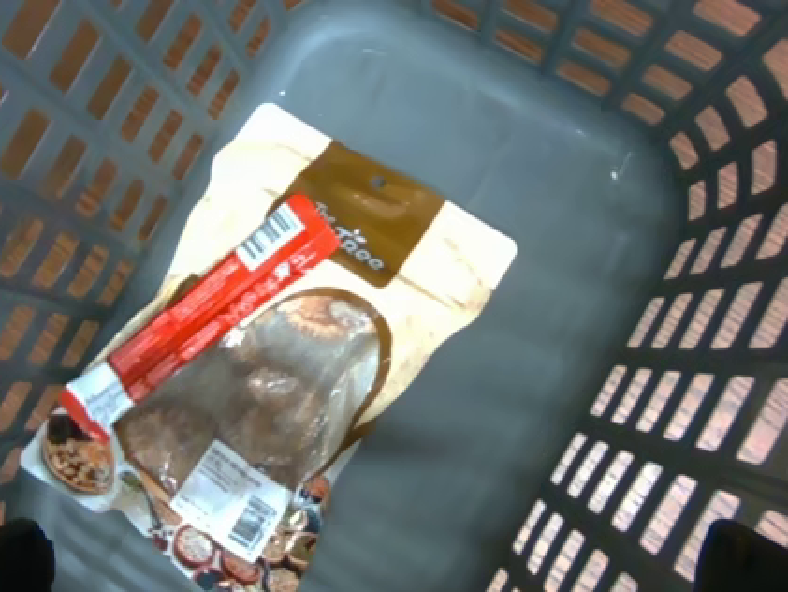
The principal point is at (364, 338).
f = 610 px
- What translation, in centimeters, carries the fingertip point onto the barcode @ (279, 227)? Express it along the camera axes: x right, y down, z forward.
= (-3.9, -8.7, 19.4)
